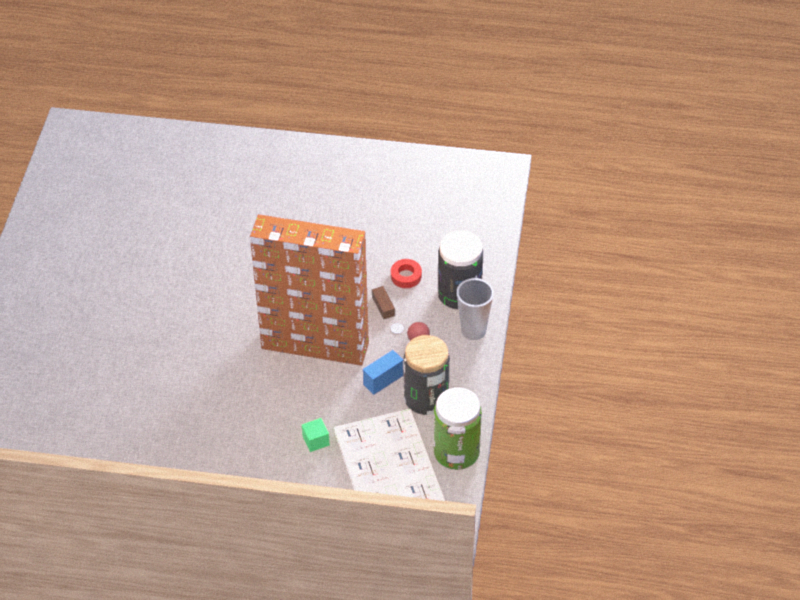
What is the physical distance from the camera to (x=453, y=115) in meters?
5.03

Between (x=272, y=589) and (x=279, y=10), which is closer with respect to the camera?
(x=272, y=589)

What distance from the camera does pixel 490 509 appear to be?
419.3 centimetres

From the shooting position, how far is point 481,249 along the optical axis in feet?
10.97

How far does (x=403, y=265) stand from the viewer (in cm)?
348.3

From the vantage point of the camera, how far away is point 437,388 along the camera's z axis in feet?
10.54

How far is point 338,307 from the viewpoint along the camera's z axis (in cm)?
323.0

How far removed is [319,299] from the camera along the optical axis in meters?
3.23

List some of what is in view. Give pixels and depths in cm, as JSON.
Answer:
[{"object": "jar", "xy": [458, 264], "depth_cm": 333.1}]

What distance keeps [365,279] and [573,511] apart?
119.0cm

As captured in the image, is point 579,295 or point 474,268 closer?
point 474,268

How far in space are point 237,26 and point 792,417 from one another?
6.557ft

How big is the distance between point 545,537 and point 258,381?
42.61 inches

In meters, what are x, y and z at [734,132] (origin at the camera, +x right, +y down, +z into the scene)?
(0.916, -0.459, 4.984)

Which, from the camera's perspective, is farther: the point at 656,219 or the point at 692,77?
the point at 692,77

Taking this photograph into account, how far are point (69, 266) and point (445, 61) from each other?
1.94 metres

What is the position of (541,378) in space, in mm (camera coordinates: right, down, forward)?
(345, 191, 4438)

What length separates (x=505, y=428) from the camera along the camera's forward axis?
14.244ft
